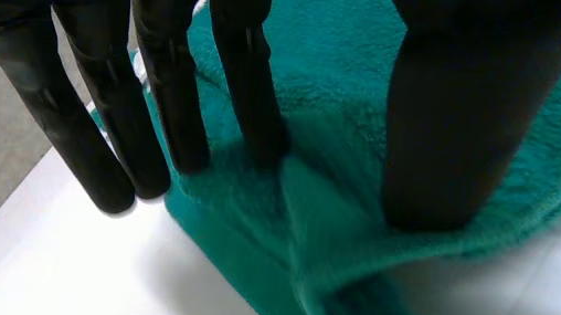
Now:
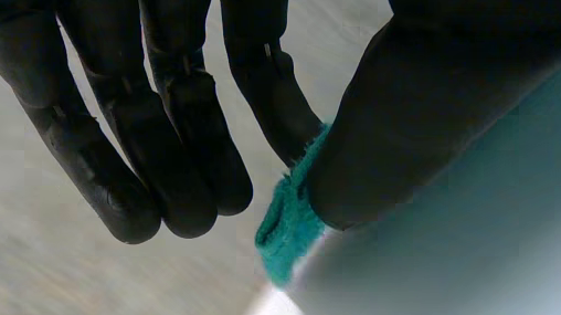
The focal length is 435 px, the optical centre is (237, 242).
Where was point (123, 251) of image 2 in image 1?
out of view
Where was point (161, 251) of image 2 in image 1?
out of view
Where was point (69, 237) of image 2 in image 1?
out of view
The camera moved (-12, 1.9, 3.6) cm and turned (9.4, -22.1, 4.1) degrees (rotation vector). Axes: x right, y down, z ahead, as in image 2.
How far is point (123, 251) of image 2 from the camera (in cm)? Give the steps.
Same point in image 1: out of view, so can't triangulate
Depth by eye ≈ 51.6 cm
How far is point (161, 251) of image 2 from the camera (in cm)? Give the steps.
Same point in image 1: out of view, so can't triangulate
Depth by eye ≈ 52.7 cm
